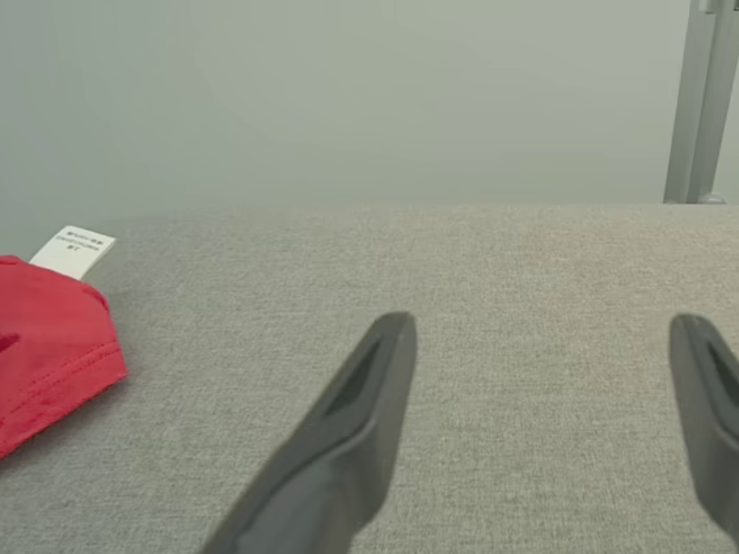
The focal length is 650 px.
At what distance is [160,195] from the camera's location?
0.873 meters

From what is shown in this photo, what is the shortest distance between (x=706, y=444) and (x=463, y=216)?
390 millimetres

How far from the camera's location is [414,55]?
73.8 centimetres

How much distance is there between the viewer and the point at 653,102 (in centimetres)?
71.5

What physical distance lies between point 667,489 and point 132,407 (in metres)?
0.231

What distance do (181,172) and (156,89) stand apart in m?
0.099

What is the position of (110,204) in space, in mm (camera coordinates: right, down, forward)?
(-311, -88, 888)

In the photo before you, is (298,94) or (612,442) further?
(298,94)

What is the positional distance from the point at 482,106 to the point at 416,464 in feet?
1.908

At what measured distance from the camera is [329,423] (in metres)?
0.085

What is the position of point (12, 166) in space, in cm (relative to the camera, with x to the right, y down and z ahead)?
(-41.9, -13.2, 88.4)

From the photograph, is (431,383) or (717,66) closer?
(431,383)

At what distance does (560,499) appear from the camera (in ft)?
0.748

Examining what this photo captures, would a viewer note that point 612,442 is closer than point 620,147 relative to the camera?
Yes

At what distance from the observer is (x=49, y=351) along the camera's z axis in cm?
30.4

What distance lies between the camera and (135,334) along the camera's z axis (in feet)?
1.197

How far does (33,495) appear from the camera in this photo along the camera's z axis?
27.5 centimetres

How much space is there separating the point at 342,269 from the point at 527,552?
0.221 metres

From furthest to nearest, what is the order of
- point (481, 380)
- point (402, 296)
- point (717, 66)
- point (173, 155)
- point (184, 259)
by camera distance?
point (173, 155)
point (717, 66)
point (184, 259)
point (402, 296)
point (481, 380)

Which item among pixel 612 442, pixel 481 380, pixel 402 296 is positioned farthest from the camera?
pixel 402 296

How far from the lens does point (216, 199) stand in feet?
2.823

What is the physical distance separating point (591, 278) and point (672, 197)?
1.640 ft

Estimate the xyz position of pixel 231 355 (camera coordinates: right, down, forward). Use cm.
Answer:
(-6.4, 3.8, 33.3)
